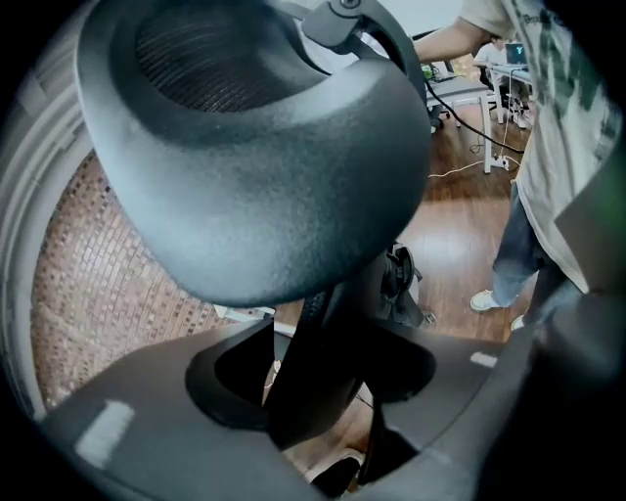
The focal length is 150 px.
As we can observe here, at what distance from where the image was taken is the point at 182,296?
0.971 m

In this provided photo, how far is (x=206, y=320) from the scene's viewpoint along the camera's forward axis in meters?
1.112

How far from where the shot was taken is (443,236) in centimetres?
90.2

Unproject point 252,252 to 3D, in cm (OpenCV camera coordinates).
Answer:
(-3.3, 0.3, 7.7)

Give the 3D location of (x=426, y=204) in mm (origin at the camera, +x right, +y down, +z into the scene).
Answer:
(994, -389, 1083)

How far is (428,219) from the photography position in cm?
102.2

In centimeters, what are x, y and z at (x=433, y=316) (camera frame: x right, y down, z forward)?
(74.9, 42.8, 72.3)

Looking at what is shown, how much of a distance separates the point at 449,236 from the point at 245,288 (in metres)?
1.329

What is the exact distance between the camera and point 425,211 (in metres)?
1.060

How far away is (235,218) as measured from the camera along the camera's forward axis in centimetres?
7.5

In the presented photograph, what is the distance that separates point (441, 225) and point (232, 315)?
1.622m

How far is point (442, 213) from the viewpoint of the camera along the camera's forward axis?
969mm

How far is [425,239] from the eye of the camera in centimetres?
97.8

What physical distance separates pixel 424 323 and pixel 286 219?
1.083 meters

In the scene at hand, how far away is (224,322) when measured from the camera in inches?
48.71
